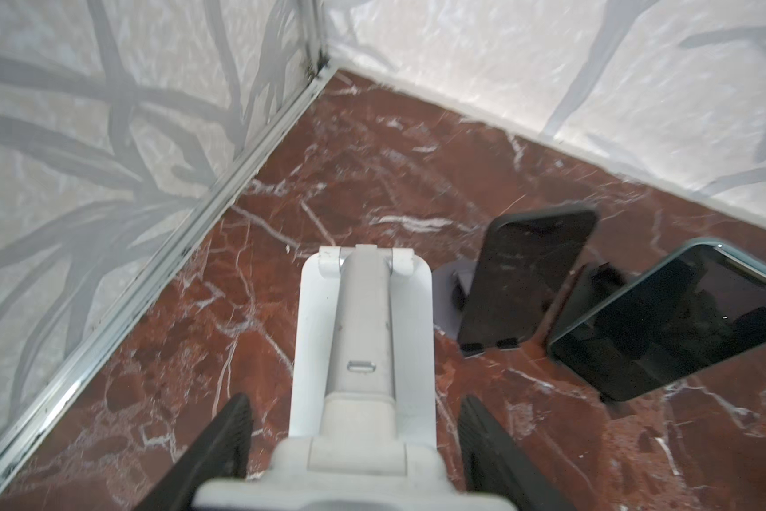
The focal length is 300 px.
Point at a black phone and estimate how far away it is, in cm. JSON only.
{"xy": [702, 308], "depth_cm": 20.1}
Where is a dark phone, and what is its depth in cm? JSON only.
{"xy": [533, 245], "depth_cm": 19.8}
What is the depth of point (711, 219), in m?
0.36
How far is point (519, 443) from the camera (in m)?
0.27
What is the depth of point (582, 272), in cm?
33.0
